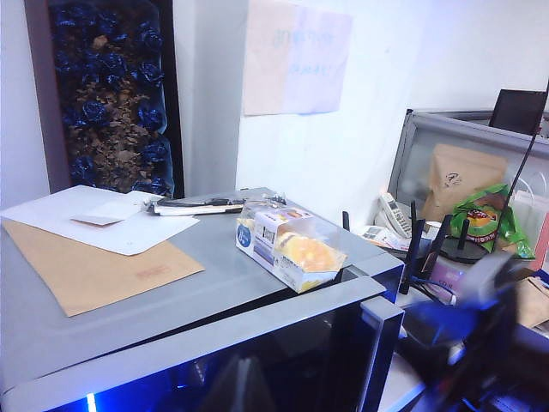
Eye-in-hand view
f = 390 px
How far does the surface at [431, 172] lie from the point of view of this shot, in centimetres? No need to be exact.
about 123 centimetres

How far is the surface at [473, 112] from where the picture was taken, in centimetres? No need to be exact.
about 156 centimetres

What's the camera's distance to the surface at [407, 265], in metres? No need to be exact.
about 0.83 metres

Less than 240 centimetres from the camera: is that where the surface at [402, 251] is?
yes

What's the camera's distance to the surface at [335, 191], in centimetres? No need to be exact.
about 107 centimetres

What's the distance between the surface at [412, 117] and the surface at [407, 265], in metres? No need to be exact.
about 0.68 metres

